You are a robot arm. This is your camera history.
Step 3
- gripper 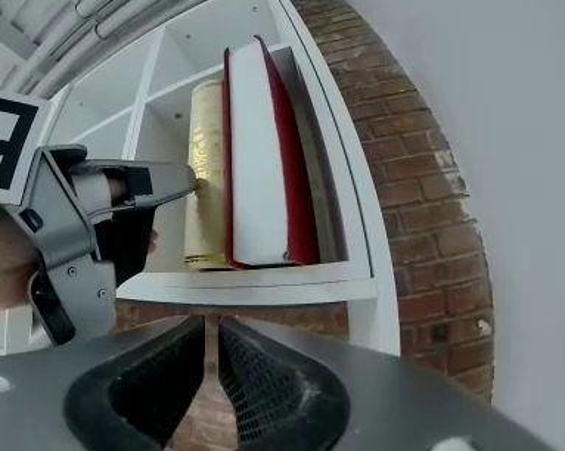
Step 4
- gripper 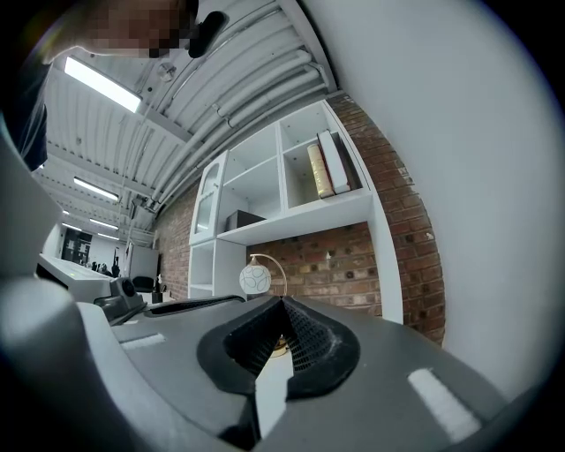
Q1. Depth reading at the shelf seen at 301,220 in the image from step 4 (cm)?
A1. 49.7 centimetres

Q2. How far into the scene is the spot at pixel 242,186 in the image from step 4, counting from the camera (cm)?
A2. 77.0 centimetres

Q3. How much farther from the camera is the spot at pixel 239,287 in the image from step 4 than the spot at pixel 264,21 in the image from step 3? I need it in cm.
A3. 26.5 centimetres

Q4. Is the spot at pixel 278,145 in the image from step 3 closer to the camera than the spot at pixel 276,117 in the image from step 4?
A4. Yes

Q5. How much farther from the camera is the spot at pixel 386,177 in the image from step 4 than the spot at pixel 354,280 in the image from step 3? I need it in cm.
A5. 40.5 centimetres

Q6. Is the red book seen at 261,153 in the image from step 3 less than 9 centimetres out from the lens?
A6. No

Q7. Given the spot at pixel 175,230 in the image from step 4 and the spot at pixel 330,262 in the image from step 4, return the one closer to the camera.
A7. The spot at pixel 330,262 in the image from step 4

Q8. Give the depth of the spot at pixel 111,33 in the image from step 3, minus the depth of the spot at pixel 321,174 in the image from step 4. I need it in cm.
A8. 28.1 centimetres

